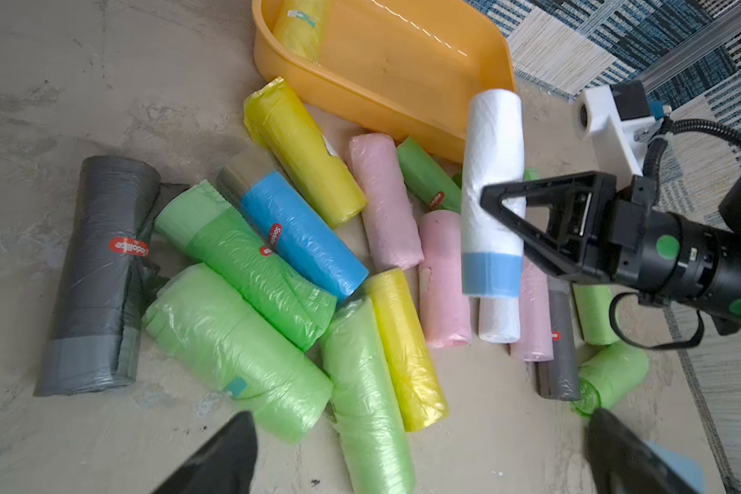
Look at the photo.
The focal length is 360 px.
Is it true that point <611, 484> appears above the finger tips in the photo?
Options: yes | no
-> no
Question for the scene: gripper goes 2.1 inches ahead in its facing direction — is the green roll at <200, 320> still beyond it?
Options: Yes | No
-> Yes
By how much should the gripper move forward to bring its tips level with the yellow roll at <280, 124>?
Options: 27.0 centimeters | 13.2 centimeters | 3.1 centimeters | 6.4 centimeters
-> 27.0 centimeters
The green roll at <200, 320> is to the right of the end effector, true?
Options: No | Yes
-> No
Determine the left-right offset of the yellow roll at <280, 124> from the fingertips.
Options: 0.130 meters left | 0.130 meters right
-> 0.130 meters left
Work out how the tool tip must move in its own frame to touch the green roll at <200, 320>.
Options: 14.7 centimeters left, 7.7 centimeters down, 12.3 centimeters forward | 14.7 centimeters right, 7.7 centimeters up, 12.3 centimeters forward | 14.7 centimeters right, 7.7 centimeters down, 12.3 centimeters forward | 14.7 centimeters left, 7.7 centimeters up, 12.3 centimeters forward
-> 14.7 centimeters left, 7.7 centimeters down, 12.3 centimeters forward
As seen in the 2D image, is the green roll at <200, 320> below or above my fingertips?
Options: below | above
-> above
